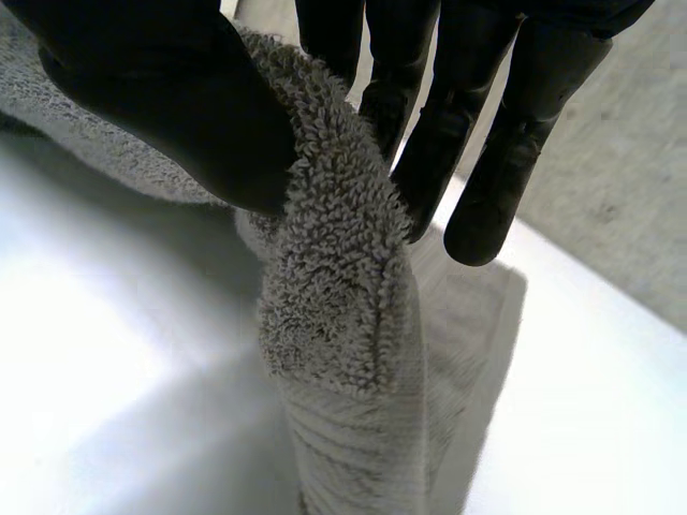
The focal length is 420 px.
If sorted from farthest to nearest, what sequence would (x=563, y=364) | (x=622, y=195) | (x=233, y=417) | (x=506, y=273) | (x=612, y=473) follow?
(x=622, y=195), (x=506, y=273), (x=563, y=364), (x=612, y=473), (x=233, y=417)

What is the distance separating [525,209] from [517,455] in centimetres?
45.0

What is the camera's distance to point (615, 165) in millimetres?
531

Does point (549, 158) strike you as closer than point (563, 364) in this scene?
No

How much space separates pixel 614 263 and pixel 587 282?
0.260ft

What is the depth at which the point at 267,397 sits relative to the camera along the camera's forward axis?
0.193 m

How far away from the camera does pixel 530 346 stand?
332mm

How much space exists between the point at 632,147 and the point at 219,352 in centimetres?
55.4

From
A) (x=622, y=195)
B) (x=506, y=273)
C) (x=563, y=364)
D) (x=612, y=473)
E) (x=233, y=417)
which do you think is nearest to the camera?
(x=233, y=417)

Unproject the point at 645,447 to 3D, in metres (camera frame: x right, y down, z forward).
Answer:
(0.206, 0.131, 0.282)

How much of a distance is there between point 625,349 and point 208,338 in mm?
392

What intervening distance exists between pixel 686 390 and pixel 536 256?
19.1cm

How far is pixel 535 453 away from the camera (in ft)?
0.775

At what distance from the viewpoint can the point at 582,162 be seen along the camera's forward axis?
0.553m

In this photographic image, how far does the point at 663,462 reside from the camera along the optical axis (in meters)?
0.277

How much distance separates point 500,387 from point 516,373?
2.7 centimetres

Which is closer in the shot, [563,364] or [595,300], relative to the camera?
[563,364]

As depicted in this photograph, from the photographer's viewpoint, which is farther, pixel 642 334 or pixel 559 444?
pixel 642 334

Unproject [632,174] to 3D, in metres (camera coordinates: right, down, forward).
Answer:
(0.365, -0.099, 0.522)

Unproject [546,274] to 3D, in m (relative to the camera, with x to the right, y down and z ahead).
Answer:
(0.233, 0.023, 0.474)

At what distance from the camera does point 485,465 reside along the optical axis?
216 mm

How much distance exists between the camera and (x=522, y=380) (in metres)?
0.290

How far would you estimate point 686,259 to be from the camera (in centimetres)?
50.6
